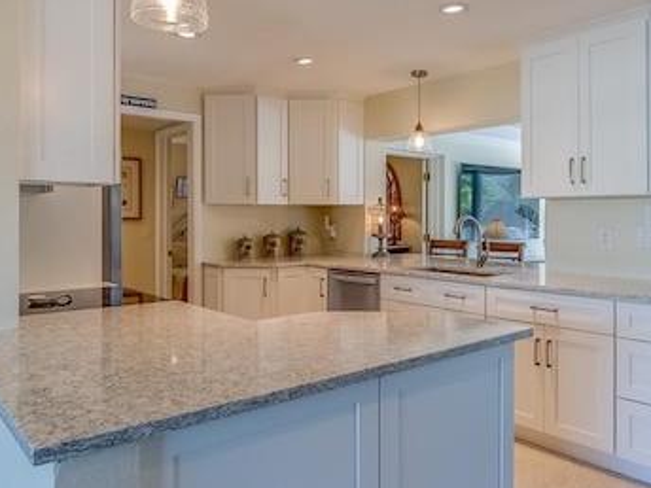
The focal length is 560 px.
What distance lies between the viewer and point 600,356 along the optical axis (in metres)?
2.66

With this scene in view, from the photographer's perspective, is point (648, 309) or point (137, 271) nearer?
point (648, 309)

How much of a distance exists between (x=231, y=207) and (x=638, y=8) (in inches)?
135

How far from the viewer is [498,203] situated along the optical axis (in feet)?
18.3

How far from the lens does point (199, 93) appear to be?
4750 millimetres

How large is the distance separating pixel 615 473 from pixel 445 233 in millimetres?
2959

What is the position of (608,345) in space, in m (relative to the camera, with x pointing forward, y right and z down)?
(2.63, 1.39, 0.49)

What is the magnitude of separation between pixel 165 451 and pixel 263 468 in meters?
0.25

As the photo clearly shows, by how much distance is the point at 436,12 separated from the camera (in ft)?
9.19

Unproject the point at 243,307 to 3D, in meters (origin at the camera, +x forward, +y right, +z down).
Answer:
(4.57, -0.64, 0.50)

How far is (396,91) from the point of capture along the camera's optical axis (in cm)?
462

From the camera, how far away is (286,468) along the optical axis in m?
1.33

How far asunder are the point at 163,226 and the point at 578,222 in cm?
390

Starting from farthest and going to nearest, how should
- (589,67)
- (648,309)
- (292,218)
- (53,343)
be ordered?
1. (292,218)
2. (589,67)
3. (648,309)
4. (53,343)

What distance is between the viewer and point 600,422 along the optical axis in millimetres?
2690

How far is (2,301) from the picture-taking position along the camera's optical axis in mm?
1864

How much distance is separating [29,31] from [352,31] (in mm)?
1759

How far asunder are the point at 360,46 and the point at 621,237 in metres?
1.96

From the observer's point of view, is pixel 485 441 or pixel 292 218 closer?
pixel 485 441

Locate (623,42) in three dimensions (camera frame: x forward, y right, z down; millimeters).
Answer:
(2775, 1590, -1075)

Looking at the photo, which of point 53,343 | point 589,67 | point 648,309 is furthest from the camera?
point 589,67

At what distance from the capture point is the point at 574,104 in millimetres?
3040

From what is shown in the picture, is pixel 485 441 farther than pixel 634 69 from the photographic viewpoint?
No
